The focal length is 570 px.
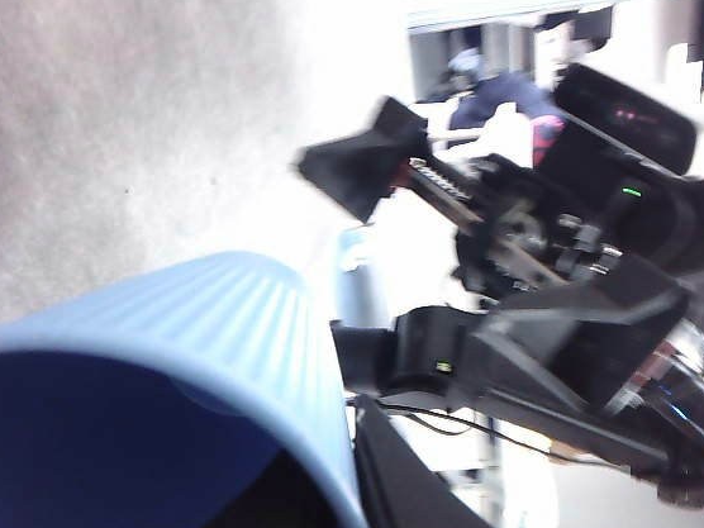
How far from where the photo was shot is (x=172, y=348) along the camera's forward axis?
0.248ft

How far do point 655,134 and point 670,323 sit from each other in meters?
0.078

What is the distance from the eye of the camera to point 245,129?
411 mm

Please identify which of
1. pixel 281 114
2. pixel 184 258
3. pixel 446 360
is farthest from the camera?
pixel 281 114

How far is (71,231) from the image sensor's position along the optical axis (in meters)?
0.268

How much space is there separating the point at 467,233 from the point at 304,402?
0.215m

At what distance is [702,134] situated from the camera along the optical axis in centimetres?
22.8

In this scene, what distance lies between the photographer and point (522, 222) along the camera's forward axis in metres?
0.275

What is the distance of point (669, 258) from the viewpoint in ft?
0.840

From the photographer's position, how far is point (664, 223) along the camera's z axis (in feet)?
0.849

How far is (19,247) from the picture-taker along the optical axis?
24.2cm

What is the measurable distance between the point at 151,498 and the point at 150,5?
273mm

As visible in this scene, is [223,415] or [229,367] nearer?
[229,367]

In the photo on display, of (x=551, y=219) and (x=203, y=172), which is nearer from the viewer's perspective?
(x=551, y=219)

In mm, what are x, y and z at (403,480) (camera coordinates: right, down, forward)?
(8, 32, 85)

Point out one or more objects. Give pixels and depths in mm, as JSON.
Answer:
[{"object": "cup", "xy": [148, 404], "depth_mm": 159}]

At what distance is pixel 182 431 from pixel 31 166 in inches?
5.98

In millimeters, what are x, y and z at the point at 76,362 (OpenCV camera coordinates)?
(-62, 22, 129)
